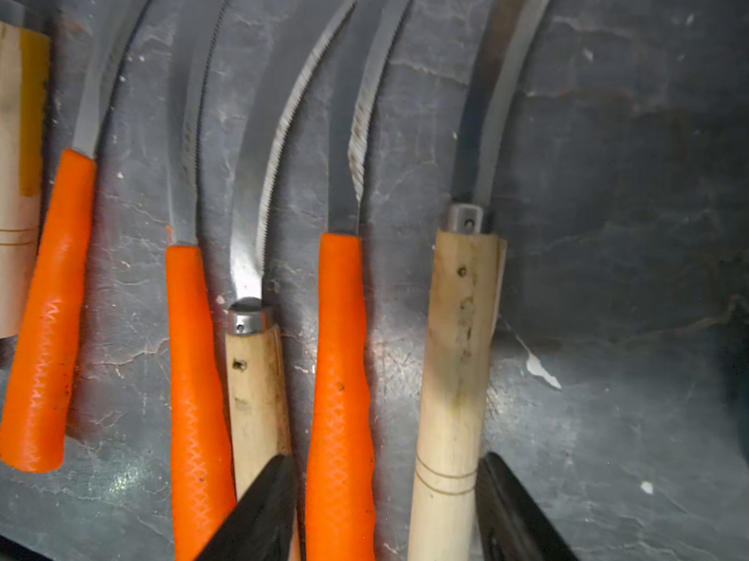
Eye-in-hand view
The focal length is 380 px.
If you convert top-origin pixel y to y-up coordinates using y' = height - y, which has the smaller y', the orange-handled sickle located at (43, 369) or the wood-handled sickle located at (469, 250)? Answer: the orange-handled sickle
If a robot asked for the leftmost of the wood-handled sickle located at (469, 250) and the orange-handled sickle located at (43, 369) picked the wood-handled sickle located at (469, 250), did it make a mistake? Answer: yes
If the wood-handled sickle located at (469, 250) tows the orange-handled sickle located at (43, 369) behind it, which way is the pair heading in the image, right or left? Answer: right
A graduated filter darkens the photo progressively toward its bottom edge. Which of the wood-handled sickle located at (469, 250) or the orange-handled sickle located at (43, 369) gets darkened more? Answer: the orange-handled sickle
